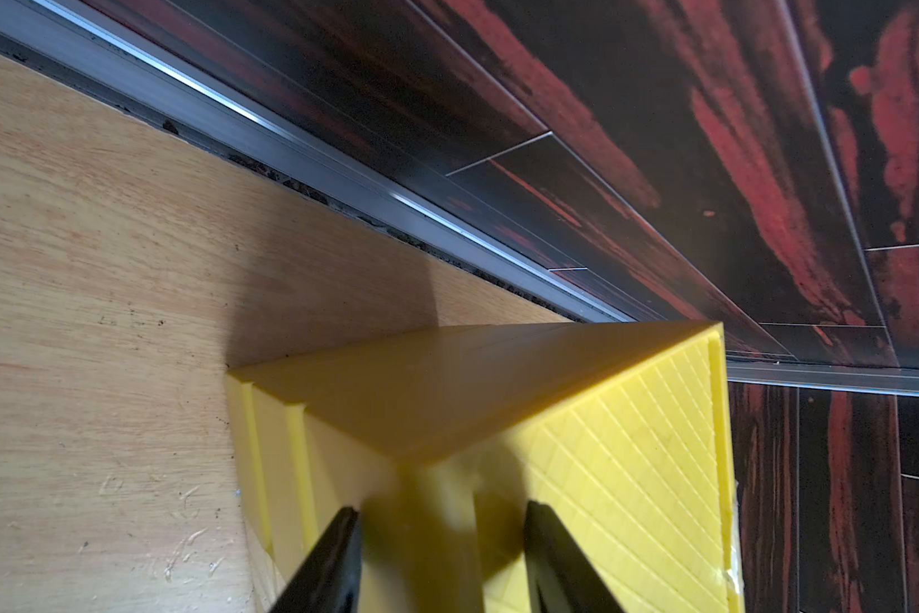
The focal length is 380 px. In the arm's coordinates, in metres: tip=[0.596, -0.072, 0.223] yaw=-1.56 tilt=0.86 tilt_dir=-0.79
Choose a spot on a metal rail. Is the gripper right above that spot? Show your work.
Metal rail: at (294, 145)
Spot straight below the gripper: (437, 523)
Error right in the picture ≈ 0.038 m (as if seen from straight overhead; perspective puts the point's pixel left of the landing spot)
Error up in the picture ≈ 0.195 m
Picture right, in the arm's axes = (cos(yaw), sin(yaw)) = (cos(-1.56), sin(-1.56)) = (0.011, -1.000)
Picture up, in the arm's axes = (-sin(yaw), cos(yaw)) = (1.000, 0.011)
Move = error right × picture right + error up × picture up = 0.038 × (0.011, -1.000) + 0.195 × (1.000, 0.011) = (0.195, -0.036) m
Goal = tip + move = (0.596, -0.072) + (0.195, -0.036) = (0.791, -0.108) m
Distance to move = √(0.195² + (-0.036)²) = 0.198 m
Lined up (within 0.02 m)? 0.198 ≥ 0.02, so no
